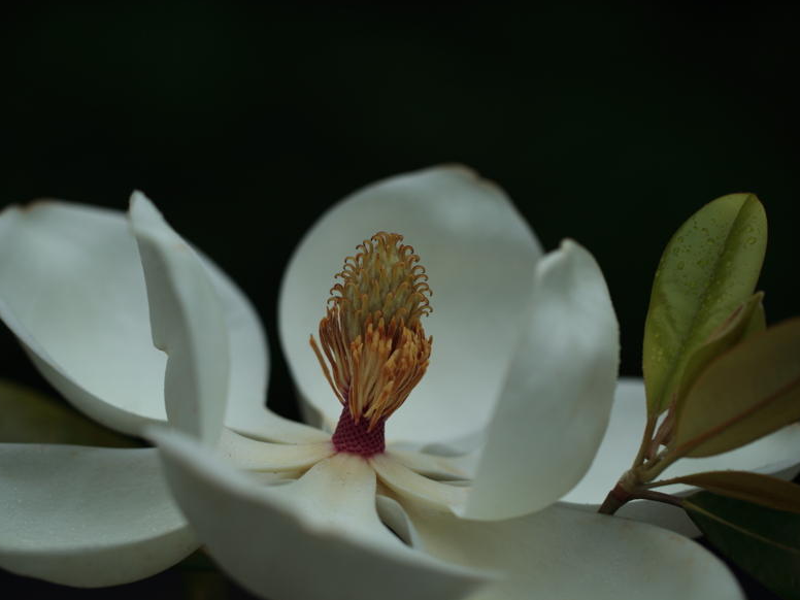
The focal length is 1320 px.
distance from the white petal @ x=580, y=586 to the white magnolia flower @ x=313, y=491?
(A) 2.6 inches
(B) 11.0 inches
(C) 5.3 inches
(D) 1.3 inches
A
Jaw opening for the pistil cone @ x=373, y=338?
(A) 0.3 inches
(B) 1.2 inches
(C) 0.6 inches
B
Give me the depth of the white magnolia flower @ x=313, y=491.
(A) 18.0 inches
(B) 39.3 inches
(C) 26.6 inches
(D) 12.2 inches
D
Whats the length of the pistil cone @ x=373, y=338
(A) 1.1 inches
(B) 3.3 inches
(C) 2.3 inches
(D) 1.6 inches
C
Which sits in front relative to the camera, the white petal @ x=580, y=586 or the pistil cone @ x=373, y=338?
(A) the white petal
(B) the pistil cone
A
